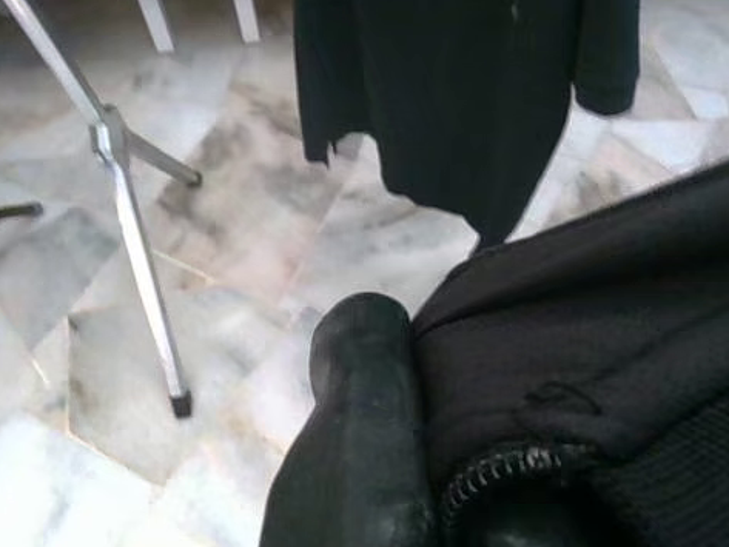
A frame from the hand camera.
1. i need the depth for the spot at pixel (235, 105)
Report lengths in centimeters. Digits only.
118.1
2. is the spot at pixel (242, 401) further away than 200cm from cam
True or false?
False.
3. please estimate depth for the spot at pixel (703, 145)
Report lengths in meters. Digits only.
1.064
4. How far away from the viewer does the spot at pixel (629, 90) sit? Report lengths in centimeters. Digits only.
47.2
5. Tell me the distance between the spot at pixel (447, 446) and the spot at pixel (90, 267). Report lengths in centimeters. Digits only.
99.3
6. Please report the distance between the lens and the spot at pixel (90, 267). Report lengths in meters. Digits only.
0.956
